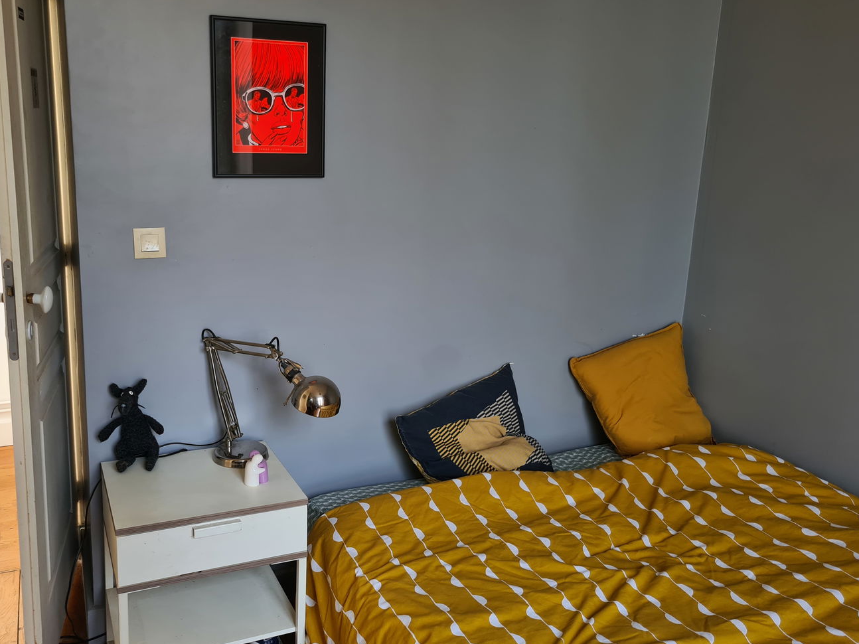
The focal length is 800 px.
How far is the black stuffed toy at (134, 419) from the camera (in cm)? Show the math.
Endpoints: (146, 379), (146, 470)
Real size ~ 24.1 cm
Apparent size = 470 - 379 = 91 px
Distance from the camera = focal length * real size / apparent size = 800 * 24.1 / 91 = 211.9 cm
